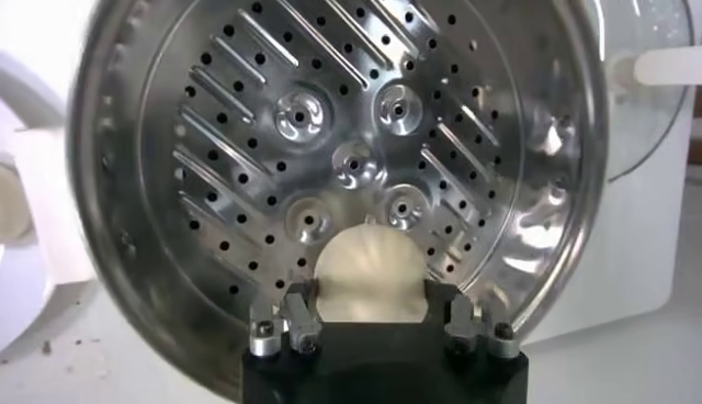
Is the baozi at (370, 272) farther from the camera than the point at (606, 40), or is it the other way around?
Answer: the point at (606, 40)
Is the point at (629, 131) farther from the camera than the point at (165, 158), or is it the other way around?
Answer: the point at (629, 131)
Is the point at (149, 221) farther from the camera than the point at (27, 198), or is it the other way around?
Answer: the point at (149, 221)
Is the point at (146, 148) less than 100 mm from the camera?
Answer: no
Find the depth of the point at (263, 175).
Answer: 251 mm
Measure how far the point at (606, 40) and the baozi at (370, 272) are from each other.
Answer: 473 mm
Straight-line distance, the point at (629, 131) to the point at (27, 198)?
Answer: 649 mm
